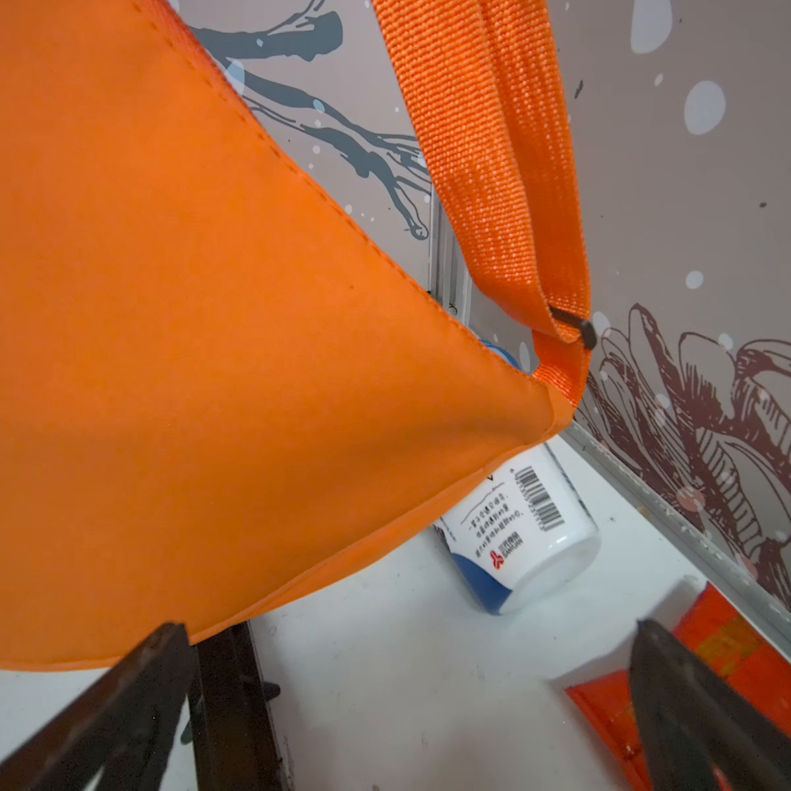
The orange bag at (132,402) sits on which side of the fingers, left or right? The answer is left.
Looking at the wrist camera feed, what's the up/down separation between the orange bag at (132,402) and the gripper's pointing line? Around 3.8 cm up, I think.
What advance is still needed to bring the fingertips level with the orange bag at (132,402)? About 3.0 cm.
